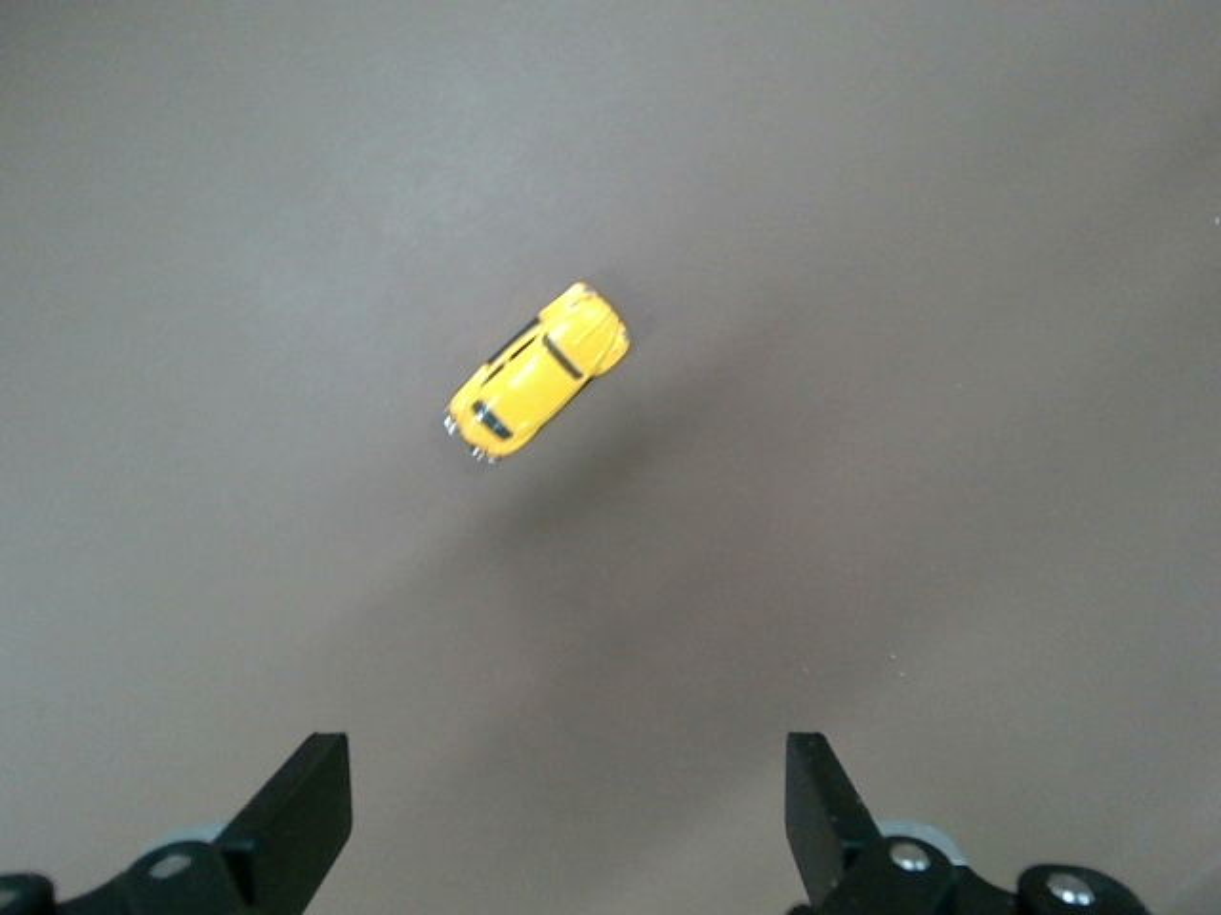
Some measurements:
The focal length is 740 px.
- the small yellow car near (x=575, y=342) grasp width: 1.8 inches
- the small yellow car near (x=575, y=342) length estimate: 4.2 inches
